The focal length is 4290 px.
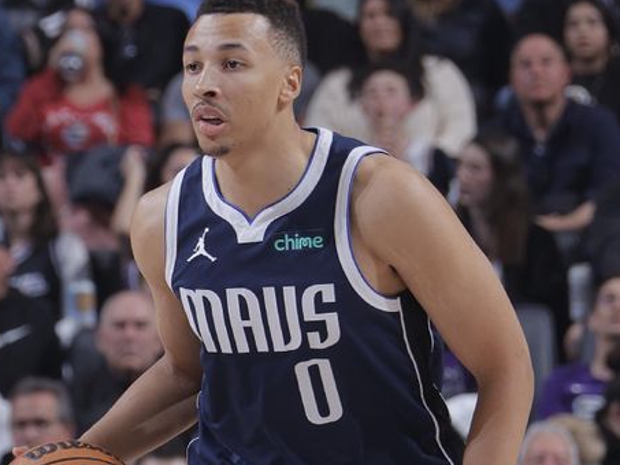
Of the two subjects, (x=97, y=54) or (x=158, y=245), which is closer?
(x=158, y=245)

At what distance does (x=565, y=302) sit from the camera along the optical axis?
17.3 m

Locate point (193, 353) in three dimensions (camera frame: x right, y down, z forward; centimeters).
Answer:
(-24, 25, 896)

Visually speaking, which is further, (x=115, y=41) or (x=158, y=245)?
(x=115, y=41)

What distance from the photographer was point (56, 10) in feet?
69.4

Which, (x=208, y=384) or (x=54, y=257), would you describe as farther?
(x=54, y=257)

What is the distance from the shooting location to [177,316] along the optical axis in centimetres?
883

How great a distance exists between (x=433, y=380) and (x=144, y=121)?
36.3ft

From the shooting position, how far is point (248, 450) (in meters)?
8.37

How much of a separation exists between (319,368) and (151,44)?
477 inches

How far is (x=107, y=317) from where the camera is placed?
16274 mm

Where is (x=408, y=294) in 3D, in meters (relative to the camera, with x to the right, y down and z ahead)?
(0.19, 0.12, 8.19)

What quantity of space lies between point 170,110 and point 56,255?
1653mm

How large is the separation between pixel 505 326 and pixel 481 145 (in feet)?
30.5

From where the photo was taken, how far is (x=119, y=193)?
1832 cm

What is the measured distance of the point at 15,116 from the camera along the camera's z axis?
1942 centimetres

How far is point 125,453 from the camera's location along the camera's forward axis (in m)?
8.98

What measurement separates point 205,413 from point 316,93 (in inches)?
400

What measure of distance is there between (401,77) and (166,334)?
9445 mm

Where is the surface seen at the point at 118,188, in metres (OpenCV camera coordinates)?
(-0.82, -0.19, 18.32)

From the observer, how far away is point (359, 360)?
8.16m
